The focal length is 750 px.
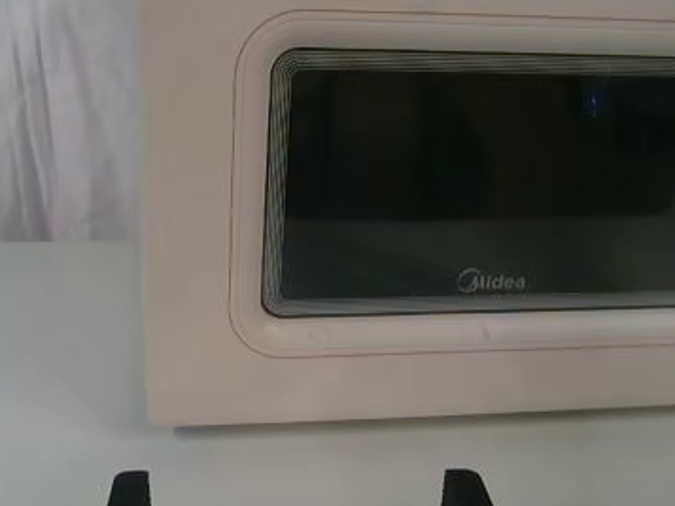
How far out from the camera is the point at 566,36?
1.077 ft

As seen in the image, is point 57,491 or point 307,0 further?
point 57,491

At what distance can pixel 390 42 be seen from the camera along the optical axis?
1.020 feet

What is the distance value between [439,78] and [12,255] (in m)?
0.400

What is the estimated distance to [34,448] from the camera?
0.368m

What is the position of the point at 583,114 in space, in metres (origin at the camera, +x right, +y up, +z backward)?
(0.110, 0.063, -0.351)

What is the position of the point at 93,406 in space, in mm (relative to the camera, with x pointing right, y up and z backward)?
(-135, -85, -403)

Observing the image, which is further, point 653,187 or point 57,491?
point 653,187

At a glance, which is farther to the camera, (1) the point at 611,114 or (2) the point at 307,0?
(1) the point at 611,114

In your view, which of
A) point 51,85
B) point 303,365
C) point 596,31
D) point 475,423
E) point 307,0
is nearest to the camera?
point 307,0

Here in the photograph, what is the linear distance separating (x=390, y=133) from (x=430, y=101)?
0.071 feet

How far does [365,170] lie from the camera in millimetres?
338

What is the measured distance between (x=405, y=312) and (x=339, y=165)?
0.281 feet

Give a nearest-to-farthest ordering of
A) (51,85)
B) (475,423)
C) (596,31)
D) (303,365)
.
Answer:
(596,31) < (303,365) < (475,423) < (51,85)

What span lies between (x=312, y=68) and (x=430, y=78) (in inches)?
2.05

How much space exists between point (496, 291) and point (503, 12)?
0.136 metres

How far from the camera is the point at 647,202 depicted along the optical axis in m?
0.381

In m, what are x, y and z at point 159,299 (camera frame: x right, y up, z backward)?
(-0.080, -0.021, -0.331)

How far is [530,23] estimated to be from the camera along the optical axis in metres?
0.321

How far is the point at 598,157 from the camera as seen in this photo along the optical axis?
0.363m

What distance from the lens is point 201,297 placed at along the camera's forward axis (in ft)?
1.104

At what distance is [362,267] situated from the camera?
35.8cm

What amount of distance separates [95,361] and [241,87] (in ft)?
0.735
